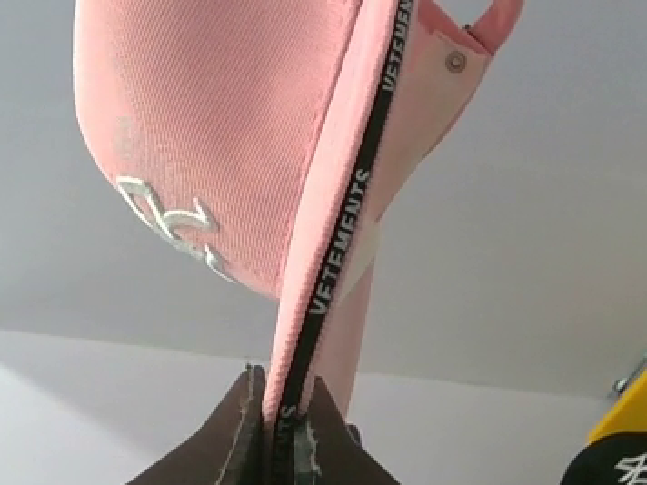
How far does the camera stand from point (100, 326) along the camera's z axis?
951 mm

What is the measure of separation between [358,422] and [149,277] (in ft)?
1.11

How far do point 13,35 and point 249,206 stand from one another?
1.831 ft

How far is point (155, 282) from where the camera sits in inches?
34.81

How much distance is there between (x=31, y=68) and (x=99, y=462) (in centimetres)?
47.9

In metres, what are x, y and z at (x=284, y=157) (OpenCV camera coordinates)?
(-0.010, -0.022, 0.189)

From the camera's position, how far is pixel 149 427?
2.961 feet

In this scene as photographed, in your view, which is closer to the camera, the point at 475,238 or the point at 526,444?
the point at 475,238

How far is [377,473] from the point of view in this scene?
9.2 cm

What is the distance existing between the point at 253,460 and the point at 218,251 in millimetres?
99

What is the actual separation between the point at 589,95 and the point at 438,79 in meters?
0.55

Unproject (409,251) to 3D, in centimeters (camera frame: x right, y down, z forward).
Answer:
(9.9, 1.2, 82.7)

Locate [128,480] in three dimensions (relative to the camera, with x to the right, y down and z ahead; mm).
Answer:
(-244, 296, 858)

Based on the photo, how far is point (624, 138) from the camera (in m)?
0.70

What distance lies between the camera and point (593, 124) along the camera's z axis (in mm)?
689

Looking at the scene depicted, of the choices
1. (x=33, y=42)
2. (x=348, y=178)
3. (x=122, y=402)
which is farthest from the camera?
(x=122, y=402)

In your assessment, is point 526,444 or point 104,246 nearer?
point 104,246

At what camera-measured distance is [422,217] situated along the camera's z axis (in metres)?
0.79

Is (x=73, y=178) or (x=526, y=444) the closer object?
(x=73, y=178)

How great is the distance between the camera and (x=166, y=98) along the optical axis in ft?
0.62

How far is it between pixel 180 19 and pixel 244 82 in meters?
0.02

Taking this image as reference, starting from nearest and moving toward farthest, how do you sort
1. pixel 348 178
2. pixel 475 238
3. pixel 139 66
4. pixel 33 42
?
1. pixel 348 178
2. pixel 139 66
3. pixel 33 42
4. pixel 475 238

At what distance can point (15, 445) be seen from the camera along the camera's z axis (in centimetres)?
87.1
